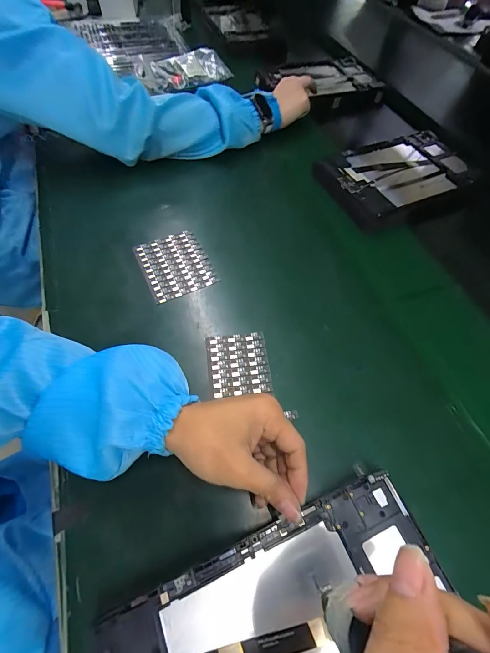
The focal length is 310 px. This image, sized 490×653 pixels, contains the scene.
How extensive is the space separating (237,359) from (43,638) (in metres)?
0.277

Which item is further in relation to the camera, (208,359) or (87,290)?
(87,290)

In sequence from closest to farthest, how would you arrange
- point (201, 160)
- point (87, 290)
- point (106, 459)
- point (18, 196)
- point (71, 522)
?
point (106, 459) → point (71, 522) → point (87, 290) → point (201, 160) → point (18, 196)

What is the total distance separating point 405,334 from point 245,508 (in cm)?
26.3

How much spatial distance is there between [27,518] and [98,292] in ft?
0.813

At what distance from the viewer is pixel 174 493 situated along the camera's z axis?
0.273 metres

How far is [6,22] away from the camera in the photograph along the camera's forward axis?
371 millimetres

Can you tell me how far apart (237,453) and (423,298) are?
0.327 meters

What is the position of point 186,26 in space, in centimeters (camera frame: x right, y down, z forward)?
(-16.9, -87.0, 88.4)

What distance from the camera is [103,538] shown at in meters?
0.253

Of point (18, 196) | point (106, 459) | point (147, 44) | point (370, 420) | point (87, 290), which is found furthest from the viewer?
point (147, 44)

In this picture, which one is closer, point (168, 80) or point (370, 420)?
point (370, 420)

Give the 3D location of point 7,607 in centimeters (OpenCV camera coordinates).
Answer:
(-17.2, 20.4, 22.2)

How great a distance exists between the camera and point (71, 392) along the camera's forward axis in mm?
235

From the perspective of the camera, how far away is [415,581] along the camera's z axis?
11.7 centimetres

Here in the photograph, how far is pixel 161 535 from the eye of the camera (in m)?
0.255

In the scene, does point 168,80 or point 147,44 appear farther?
point 147,44

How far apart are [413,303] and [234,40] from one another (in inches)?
33.73

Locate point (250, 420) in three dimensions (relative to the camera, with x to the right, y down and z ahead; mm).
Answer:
(4, 69, 223)

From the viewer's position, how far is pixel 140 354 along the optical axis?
10.31 inches

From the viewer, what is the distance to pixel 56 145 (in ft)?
1.783

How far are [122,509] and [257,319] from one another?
22.8 centimetres

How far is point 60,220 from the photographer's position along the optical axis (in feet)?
1.432
